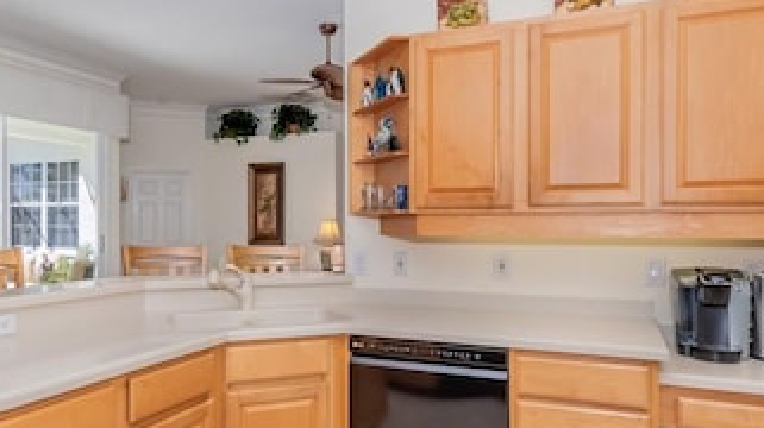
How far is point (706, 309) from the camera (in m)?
2.133
